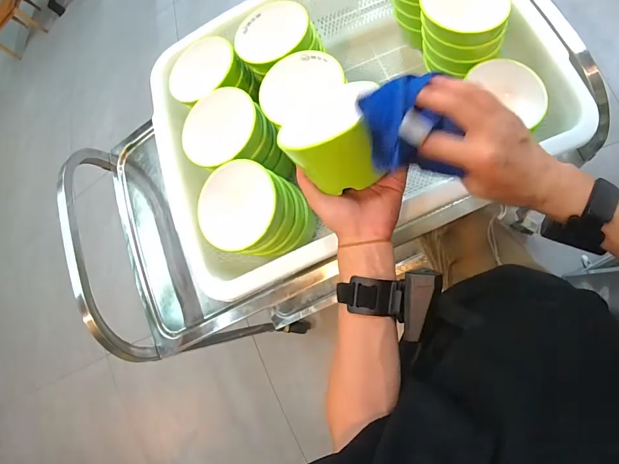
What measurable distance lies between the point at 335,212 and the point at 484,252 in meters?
0.257

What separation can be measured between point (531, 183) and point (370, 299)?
181 mm

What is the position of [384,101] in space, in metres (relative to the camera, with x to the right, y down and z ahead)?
(0.058, -0.108, 0.312)

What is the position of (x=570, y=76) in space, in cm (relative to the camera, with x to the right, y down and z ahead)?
(30.3, -19.9, 38.4)

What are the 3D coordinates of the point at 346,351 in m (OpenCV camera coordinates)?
(0.033, 0.115, 0.373)

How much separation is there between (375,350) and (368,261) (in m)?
0.085

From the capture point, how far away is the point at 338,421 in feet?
1.188

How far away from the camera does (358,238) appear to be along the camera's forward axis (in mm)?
383

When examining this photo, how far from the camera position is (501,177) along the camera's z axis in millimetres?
290

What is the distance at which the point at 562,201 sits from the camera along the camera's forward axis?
11.07 inches

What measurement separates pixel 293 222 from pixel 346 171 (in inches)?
6.75

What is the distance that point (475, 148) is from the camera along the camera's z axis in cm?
29.0

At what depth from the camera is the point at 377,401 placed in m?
0.355

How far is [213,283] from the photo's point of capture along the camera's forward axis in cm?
49.4

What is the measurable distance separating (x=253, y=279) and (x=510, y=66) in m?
0.411

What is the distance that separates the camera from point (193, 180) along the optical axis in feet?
1.677

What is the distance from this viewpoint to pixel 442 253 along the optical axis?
57.4 centimetres
